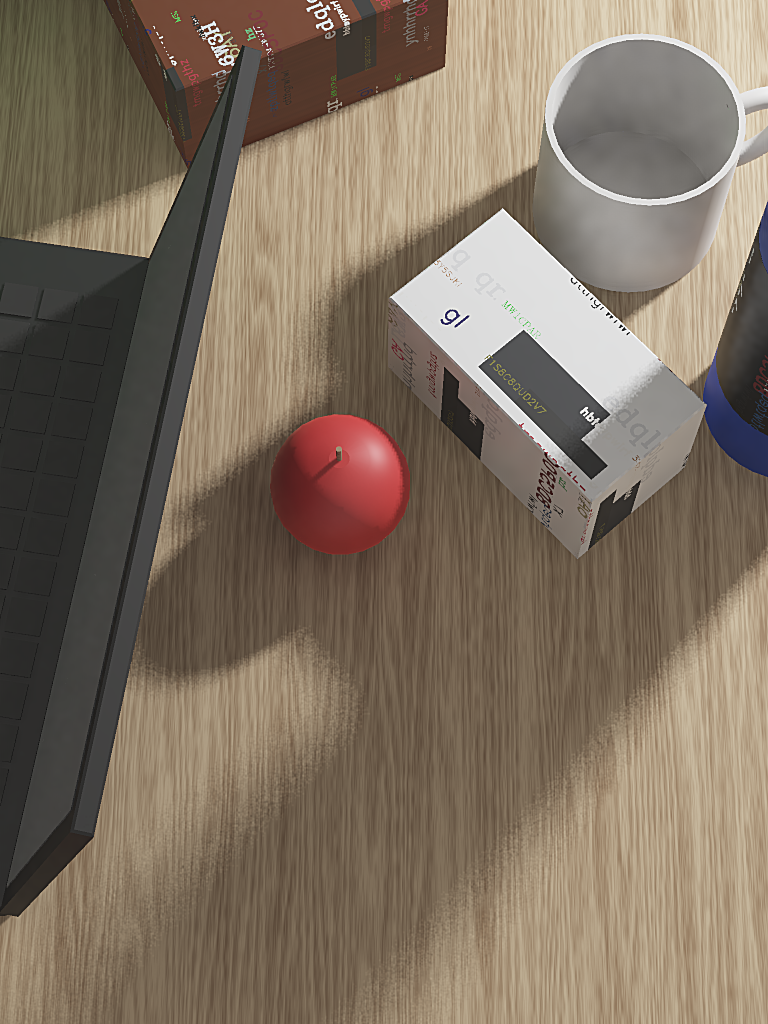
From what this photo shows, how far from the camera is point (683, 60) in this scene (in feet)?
3.063

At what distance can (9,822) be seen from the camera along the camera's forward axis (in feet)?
2.823

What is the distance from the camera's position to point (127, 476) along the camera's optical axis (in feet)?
2.588

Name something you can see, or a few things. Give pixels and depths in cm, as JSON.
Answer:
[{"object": "box", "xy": [541, 382], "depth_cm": 87.5}]

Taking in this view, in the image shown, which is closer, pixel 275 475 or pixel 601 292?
pixel 275 475

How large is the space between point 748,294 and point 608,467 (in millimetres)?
92

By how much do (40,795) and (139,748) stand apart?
0.296 ft

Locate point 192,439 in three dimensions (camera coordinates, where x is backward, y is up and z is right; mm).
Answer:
(-940, 33, -88)

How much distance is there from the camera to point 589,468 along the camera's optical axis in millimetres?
860

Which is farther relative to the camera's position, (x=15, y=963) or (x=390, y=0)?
(x=390, y=0)

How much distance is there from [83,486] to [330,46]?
0.237m

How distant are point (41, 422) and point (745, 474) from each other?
1.056ft

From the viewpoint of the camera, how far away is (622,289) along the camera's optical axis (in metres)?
0.967

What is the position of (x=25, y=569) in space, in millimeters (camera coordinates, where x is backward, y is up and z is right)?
(-902, -25, -158)

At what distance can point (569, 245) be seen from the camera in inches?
37.46

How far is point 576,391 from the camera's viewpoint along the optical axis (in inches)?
34.38

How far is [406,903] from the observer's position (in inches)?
33.86
